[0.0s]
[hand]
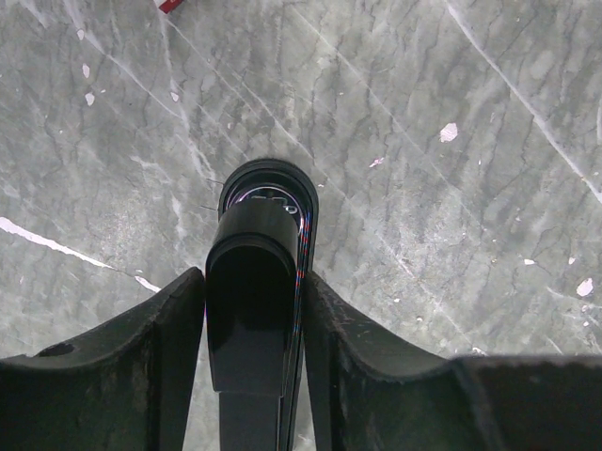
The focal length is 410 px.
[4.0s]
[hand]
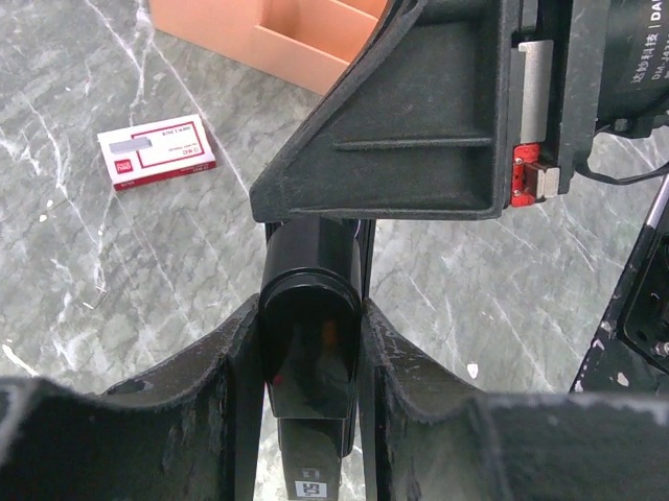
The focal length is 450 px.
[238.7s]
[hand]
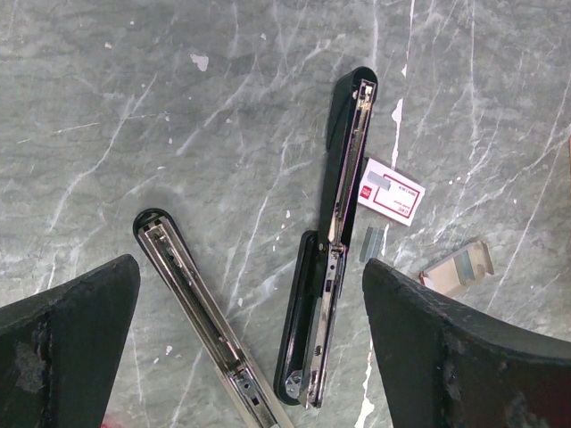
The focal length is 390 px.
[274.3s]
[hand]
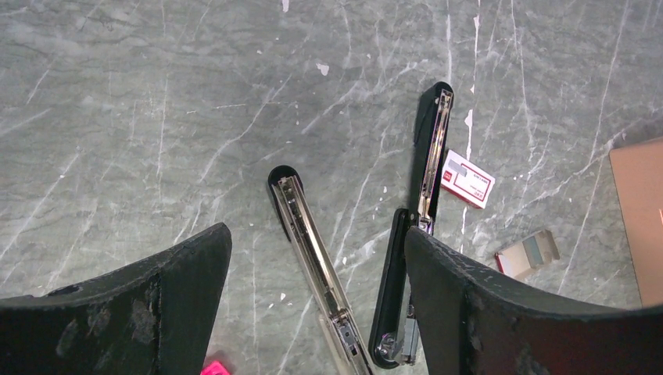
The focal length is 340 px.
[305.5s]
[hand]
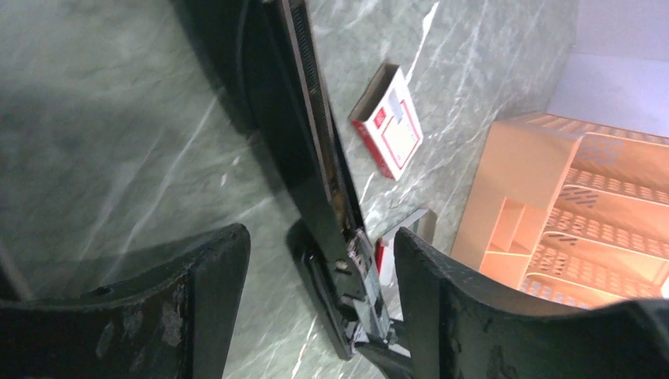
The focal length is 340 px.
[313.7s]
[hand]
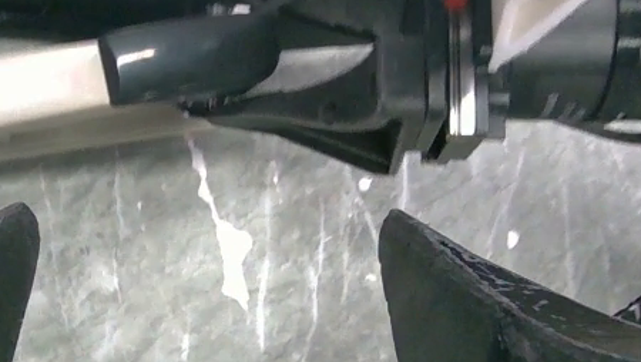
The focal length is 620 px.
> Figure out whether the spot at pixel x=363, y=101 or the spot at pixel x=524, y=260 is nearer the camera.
the spot at pixel x=363, y=101
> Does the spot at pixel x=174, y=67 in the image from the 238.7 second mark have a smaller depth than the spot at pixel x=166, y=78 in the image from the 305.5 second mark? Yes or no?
no
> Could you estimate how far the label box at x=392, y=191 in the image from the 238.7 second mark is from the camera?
approx. 35 cm
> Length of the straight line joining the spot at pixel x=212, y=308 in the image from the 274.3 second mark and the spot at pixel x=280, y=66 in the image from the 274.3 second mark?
approx. 25 cm
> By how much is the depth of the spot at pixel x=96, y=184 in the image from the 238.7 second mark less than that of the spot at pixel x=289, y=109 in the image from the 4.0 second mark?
9 cm
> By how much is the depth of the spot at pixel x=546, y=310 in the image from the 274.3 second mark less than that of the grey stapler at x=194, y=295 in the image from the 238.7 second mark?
22 cm
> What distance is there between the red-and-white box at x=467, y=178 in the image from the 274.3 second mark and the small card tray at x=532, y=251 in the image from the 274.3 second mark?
approx. 12 cm
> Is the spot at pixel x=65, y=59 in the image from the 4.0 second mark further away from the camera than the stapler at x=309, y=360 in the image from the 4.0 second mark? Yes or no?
yes
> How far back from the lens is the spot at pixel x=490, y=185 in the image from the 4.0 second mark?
approx. 14 cm
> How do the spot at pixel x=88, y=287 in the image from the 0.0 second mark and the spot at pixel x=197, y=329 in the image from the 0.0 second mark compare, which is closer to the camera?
the spot at pixel x=197, y=329 in the image from the 0.0 second mark
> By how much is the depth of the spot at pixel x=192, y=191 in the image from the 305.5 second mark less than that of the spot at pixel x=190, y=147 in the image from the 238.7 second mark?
16 cm
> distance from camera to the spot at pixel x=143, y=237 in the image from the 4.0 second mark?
approx. 29 cm
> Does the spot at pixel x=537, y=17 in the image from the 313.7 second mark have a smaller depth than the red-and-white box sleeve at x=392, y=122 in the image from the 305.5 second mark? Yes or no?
yes
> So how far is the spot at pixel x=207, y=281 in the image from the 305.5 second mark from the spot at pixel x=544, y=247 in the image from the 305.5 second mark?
approx. 72 cm
